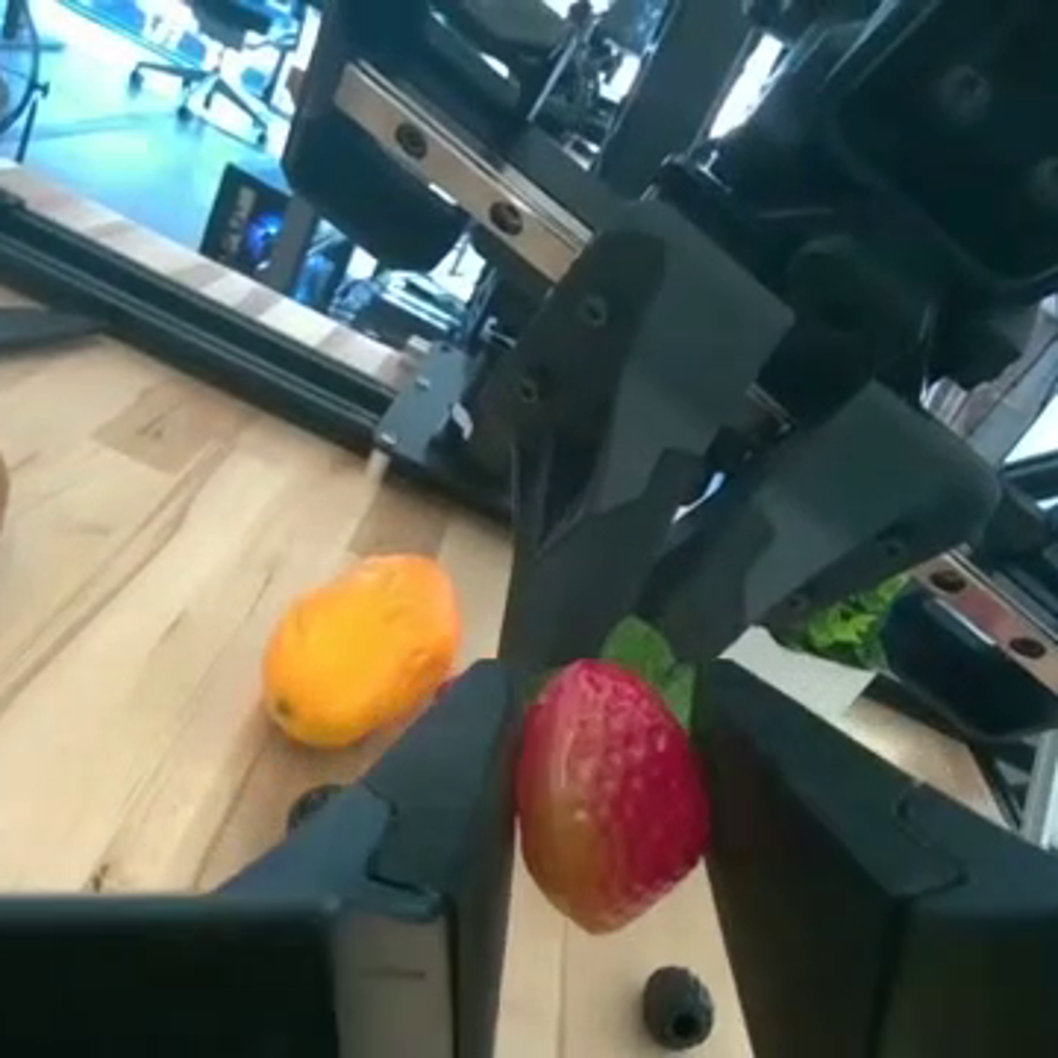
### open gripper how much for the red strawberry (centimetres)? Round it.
2 cm.

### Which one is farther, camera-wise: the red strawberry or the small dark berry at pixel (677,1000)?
The small dark berry.

